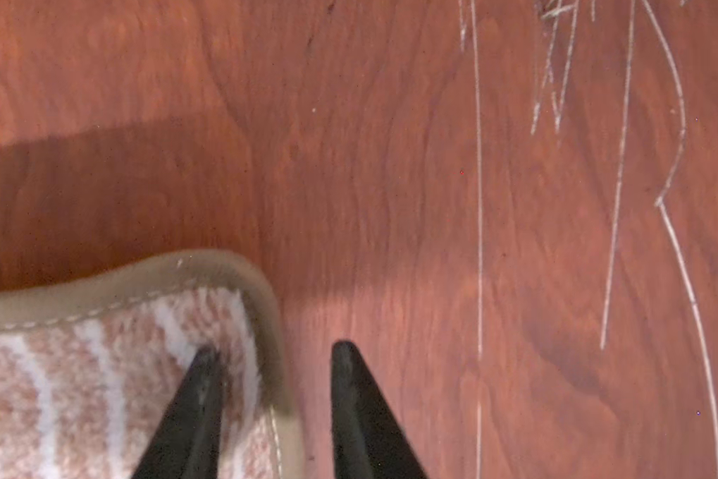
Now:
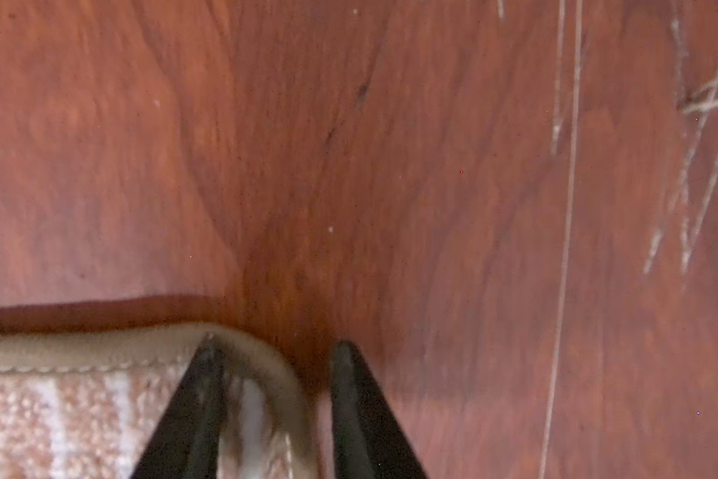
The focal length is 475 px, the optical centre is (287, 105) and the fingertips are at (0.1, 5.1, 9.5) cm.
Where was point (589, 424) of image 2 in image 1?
[508, 252]
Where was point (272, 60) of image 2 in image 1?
out of view
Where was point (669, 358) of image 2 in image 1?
[556, 195]
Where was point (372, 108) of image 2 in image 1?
[338, 21]
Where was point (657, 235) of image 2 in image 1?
[537, 106]
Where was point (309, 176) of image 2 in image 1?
[296, 70]
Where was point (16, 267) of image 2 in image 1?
[74, 152]
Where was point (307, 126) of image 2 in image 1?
[293, 34]
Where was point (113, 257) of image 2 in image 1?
[151, 140]
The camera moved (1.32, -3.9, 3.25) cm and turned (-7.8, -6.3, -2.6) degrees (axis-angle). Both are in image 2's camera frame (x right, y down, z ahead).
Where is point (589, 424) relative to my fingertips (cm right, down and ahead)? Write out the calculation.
Same point in image 1: (508, 252)
Lens distortion: small
Without the rotation = (508, 252) rotated by (7.8, 6.3, 2.6) degrees = (560, 201)
Disparity in y = 201 − 424 = -223 px
Pixels from centre = 201 − 105 = 96 px
Depth = (focal length × move down − pixels from centre × move ahead) ÷ disparity = (475 × (-3.9) − 96 × 3.25) ÷ (-223) = (-1852.5 − 312) ÷ (-223) = -2164.5 ÷ (-223) = 9.7 cm
Right of the camera ≈ 6.2 cm
Down from the camera ≈ 6.1 cm
Offset = (right, down, depth) − fingertips = (6.2, 6.1, 9.7) − (0.1, 5.1, 9.5) = (6.1, 1.0, 0.2) cm
Between the fingers? no
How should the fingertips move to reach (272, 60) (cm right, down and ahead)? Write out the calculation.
Same point in image 1: out of view, so can't triangulate
Estimated depth ≈ 9.1 cm
Right of the camera = (x − centre x) × depth ÷ focal length = (272 − 287) × 9.1 ÷ 475 = -0.3 cm
Down from the camera = (y − centre y) × depth ÷ focal length = (60 − 105) × 9.1 ÷ 475 = -0.9 cm
Offset = (right, down, depth) − fingertips = (-0.3, -0.9, 9.1) − (0.1, 5.1, 9.5) = (-0.4, -6.0, -0.4) cm
Between the fingers? no
